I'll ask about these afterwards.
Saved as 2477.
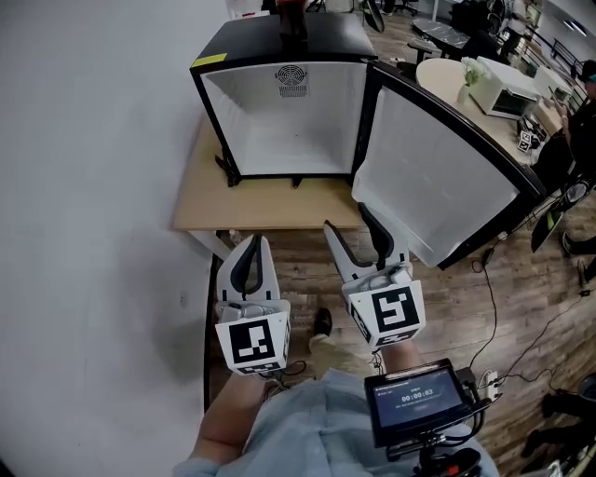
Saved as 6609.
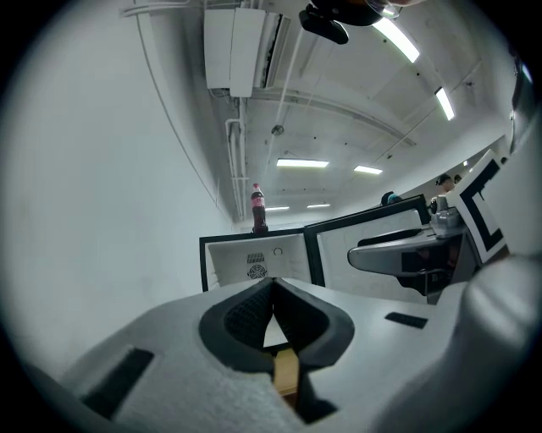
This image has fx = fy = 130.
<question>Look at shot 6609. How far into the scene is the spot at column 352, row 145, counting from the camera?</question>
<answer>Around 3.14 m.</answer>
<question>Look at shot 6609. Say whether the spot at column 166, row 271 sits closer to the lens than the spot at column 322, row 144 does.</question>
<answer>Yes.</answer>
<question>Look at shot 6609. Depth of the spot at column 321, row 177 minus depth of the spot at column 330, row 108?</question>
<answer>Around 2.87 m.</answer>
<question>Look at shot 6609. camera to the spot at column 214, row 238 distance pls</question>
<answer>Around 0.44 m.</answer>
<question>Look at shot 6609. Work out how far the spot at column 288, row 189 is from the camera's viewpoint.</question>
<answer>Around 5.52 m.</answer>
